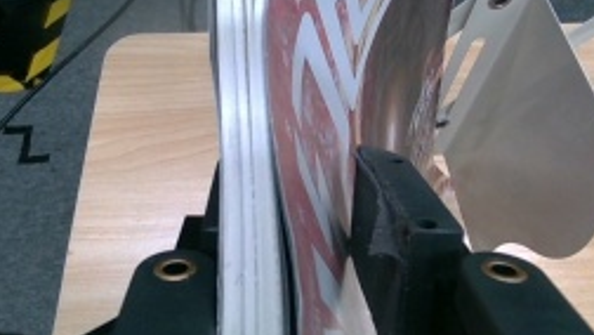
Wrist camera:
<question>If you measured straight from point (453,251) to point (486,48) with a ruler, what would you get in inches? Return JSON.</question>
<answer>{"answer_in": 8}</answer>
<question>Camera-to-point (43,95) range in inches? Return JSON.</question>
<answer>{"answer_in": 45}</answer>
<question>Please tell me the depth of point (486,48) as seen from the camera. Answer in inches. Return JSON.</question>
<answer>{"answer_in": 10}</answer>
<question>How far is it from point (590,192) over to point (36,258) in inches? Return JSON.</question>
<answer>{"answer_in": 38}</answer>
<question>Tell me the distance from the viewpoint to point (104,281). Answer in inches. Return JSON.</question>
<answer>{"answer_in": 12}</answer>
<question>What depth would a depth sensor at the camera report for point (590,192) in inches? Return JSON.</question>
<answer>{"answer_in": 8}</answer>
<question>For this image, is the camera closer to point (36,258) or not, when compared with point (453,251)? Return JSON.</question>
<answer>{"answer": false}</answer>
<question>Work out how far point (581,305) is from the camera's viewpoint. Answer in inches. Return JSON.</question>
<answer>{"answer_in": 12}</answer>
